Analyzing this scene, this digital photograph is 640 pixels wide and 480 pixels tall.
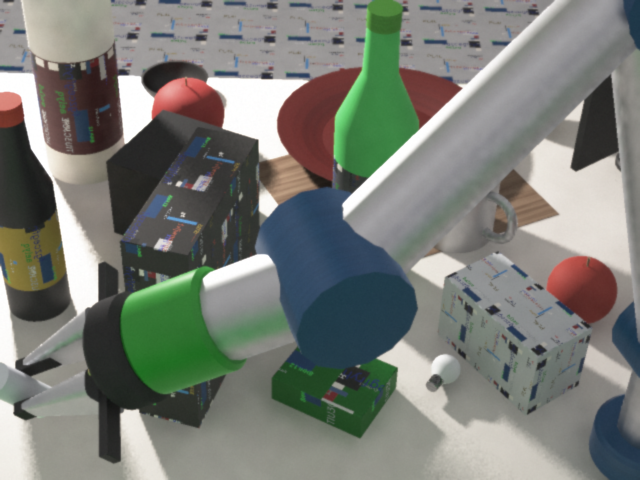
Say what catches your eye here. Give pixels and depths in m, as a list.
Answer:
- bulb [443, 372]: 1.039 m
- box [513, 332]: 1.002 m

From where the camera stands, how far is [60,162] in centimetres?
125.5

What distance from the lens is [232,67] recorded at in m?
2.966

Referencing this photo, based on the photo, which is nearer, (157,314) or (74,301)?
(157,314)

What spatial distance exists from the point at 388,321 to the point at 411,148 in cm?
9.5

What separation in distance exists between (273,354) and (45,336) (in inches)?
8.50

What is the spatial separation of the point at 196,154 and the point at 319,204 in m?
0.373

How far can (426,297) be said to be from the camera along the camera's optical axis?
45.04 inches

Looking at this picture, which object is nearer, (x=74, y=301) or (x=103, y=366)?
(x=103, y=366)

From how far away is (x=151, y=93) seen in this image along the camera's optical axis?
136.6cm

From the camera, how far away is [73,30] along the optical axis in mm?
1146

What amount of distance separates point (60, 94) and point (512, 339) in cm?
53.0

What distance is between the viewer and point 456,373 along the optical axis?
1.043 meters

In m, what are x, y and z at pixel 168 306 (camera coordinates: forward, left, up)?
(0.636, 0.083, -0.037)

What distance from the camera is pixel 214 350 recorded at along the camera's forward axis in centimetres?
63.1

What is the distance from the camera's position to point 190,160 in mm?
972

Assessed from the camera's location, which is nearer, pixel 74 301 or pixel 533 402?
pixel 533 402

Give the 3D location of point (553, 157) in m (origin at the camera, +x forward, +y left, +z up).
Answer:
(1.329, -0.268, 0.095)
